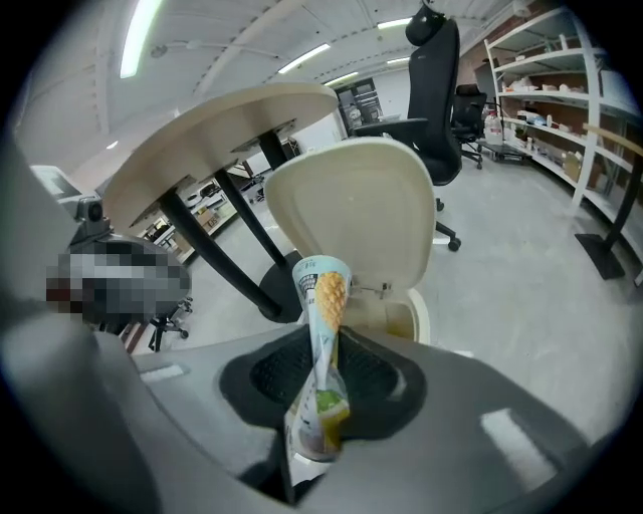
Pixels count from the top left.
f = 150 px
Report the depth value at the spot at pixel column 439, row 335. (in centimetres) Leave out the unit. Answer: 43.9
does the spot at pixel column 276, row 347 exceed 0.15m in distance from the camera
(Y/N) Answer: N
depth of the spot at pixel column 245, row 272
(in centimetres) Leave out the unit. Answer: 116.2
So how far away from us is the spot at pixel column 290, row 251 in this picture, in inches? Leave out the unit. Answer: 45.3
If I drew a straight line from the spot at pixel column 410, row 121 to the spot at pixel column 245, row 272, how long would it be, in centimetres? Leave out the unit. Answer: 134.5
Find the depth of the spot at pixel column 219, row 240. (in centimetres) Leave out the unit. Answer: 205.9
